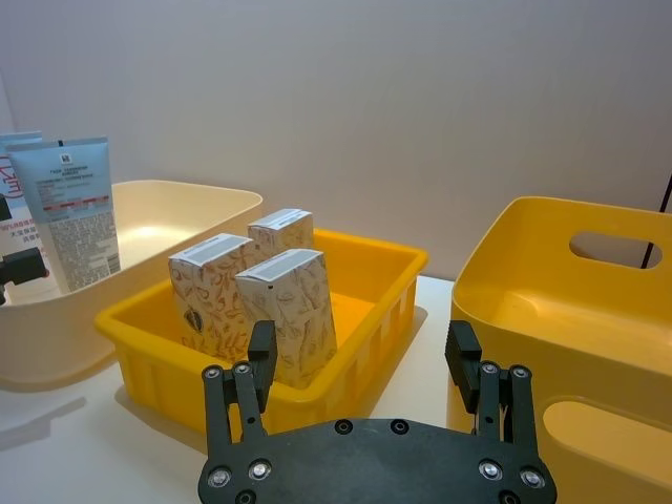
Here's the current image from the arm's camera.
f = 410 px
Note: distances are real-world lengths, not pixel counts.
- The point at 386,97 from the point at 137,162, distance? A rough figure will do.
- 43 centimeters
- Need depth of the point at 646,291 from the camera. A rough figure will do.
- 41 centimeters
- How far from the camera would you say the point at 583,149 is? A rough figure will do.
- 41 centimeters
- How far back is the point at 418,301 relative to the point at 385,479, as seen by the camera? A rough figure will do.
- 36 centimeters
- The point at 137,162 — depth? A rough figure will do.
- 66 centimeters
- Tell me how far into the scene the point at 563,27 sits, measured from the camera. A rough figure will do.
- 38 centimeters
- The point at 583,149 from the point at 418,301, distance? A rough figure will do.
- 23 centimeters
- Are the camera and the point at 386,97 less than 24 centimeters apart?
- No
